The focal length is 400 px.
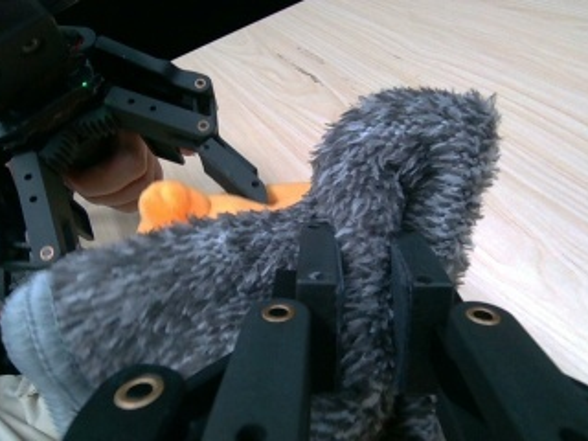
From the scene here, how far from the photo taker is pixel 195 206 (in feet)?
0.44

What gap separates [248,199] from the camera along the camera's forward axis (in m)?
0.17

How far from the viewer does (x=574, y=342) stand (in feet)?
0.61

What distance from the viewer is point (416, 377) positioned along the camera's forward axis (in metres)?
0.07

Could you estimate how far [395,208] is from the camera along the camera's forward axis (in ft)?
0.29

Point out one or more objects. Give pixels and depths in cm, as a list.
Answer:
- plush [169, 204]: 12.5 cm
- cloth [203, 265]: 10.1 cm

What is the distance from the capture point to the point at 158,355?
0.10m

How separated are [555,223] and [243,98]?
0.30 metres

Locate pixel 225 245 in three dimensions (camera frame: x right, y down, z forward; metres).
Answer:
(-0.016, 0.006, 0.095)

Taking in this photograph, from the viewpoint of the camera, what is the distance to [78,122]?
6.90 inches

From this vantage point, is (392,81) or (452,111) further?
(392,81)

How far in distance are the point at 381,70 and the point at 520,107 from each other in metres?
0.14

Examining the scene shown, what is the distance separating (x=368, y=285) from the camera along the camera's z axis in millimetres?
83

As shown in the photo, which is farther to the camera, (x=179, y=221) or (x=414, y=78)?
(x=414, y=78)

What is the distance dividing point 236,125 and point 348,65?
0.441ft

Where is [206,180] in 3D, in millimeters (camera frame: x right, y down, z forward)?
(-72, -33, 338)

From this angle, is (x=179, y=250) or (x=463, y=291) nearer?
(x=179, y=250)

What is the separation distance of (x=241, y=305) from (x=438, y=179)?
0.05 metres
